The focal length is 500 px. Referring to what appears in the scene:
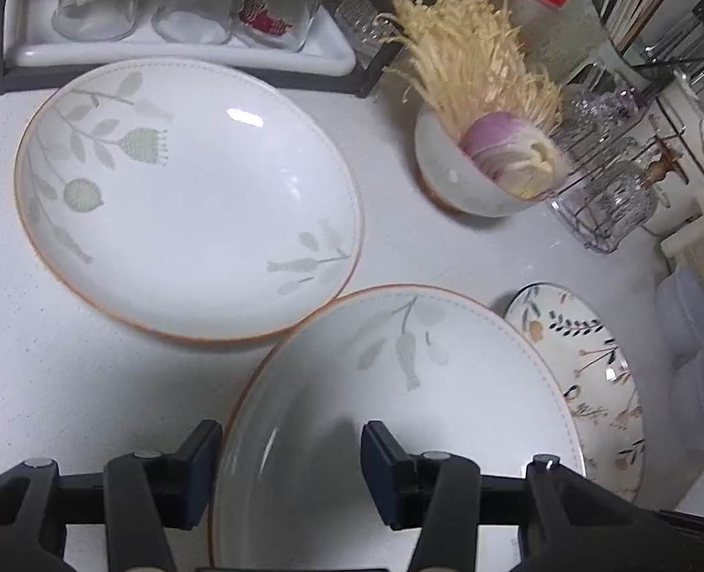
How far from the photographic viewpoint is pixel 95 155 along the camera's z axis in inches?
9.49

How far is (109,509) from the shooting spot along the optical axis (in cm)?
7.2

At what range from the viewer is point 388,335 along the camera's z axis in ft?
0.645

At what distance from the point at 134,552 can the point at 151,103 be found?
0.893 feet

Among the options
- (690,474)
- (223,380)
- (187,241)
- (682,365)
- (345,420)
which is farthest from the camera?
(682,365)

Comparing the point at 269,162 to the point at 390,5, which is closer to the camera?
the point at 269,162

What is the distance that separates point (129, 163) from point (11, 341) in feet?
0.392

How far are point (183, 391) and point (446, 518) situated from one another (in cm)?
17.0

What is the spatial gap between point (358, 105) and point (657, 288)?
0.441m

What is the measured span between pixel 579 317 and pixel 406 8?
27.1cm

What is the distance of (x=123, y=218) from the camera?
0.778 feet

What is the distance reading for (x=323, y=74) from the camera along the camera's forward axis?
0.370 m

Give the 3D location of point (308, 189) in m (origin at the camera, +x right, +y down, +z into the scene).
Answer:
(-0.025, -0.058, 0.295)

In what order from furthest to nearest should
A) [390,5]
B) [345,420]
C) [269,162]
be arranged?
[390,5] > [269,162] > [345,420]

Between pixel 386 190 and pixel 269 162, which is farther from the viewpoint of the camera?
pixel 386 190

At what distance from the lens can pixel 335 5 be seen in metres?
0.424

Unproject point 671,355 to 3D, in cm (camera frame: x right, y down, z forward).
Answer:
(39.7, 7.7, 52.0)

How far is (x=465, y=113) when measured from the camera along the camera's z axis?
1.051 feet

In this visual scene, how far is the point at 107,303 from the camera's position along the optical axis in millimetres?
196

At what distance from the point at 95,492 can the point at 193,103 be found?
255 millimetres

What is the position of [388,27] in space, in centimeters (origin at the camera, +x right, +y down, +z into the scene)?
(3.0, -18.7, 32.8)

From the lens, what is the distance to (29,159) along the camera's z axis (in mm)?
197
